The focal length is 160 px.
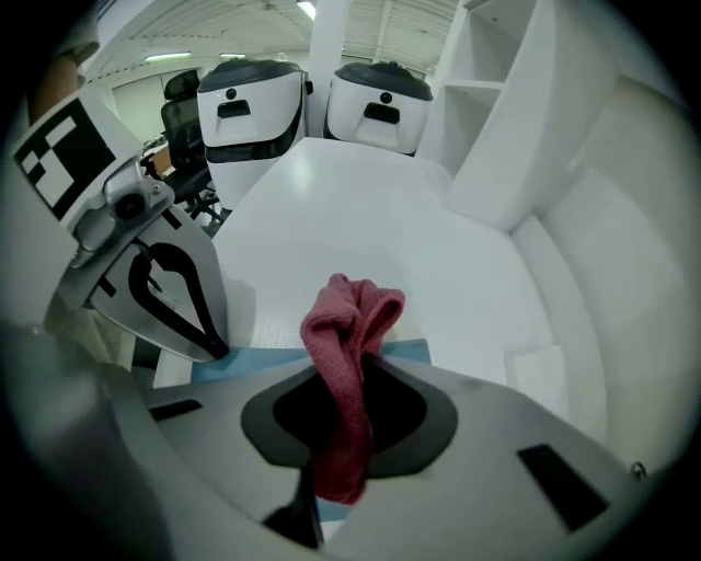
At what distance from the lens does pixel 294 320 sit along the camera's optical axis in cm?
14.6

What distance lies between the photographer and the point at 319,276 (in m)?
0.175

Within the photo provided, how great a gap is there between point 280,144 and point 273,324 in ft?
3.114

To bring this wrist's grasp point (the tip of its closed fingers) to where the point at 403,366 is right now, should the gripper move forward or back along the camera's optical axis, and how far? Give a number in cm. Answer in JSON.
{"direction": "back", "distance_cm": 2.3}

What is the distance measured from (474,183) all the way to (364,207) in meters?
0.227

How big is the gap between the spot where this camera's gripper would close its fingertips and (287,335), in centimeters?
6.0

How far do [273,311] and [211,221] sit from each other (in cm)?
150.2

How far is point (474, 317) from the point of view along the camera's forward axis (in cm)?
18.0

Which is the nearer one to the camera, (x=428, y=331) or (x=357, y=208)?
(x=428, y=331)

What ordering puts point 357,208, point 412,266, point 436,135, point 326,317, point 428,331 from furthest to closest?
1. point 436,135
2. point 357,208
3. point 412,266
4. point 428,331
5. point 326,317

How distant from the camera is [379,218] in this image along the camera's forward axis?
245 mm

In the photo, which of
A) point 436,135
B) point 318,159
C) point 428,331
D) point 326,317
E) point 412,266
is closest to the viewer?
point 326,317

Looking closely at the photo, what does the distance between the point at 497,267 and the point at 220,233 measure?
1.453ft

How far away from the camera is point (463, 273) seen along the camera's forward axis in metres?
0.216

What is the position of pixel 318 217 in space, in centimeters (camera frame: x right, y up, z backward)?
(-4.9, 8.3, -22.5)

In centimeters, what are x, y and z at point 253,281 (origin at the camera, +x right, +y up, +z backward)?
(-10.5, -0.5, -15.9)

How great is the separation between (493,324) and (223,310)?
0.981 feet

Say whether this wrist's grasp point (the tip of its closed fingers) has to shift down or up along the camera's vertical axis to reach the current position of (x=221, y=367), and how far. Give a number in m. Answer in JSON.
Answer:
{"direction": "down", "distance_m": 0.025}

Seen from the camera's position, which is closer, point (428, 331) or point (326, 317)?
point (326, 317)

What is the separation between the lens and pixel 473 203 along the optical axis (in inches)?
11.14

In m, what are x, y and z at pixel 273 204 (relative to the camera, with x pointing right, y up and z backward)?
(-0.122, 0.110, -0.228)

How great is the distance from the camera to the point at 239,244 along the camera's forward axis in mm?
180

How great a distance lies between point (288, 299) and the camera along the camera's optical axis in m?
0.156

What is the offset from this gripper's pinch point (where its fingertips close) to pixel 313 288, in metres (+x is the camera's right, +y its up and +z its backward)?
(-0.033, 0.040, -0.060)

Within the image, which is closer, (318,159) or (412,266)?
(412,266)

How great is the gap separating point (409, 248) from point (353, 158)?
0.304 meters

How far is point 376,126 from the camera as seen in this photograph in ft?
2.071
